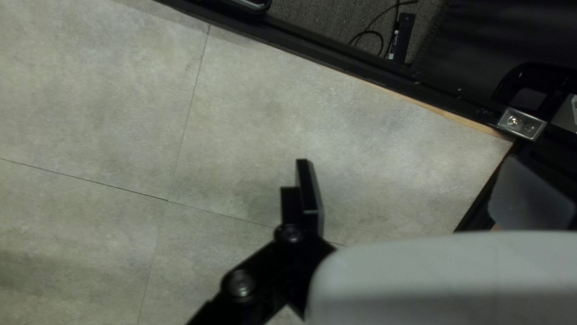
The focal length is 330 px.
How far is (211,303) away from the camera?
93 millimetres

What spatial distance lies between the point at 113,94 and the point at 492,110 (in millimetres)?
337

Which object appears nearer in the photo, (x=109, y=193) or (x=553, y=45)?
(x=109, y=193)

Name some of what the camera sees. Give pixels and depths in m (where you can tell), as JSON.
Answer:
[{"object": "black table rail", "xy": [349, 64], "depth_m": 0.278}, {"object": "thin cable", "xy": [368, 34]}, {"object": "metal bracket", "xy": [520, 124], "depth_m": 0.305}]

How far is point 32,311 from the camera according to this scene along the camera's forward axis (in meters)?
0.366

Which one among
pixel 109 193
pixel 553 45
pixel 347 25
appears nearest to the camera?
pixel 109 193

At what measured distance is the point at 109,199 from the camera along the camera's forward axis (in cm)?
31.5

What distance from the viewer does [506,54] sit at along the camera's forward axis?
736 mm

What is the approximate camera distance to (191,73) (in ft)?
0.890

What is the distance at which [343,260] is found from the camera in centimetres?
7.8

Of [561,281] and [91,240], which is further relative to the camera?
[91,240]

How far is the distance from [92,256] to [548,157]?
1.460ft

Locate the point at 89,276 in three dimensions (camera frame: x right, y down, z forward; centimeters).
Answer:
(-21.3, 12.3, 35.1)

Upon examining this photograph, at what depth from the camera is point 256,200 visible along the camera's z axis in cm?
32.8

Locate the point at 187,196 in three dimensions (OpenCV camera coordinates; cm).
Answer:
(-9.8, 3.3, 31.9)

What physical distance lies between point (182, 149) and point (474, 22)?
34.75 inches

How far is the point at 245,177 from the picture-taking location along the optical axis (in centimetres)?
31.5

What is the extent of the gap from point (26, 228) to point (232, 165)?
213mm
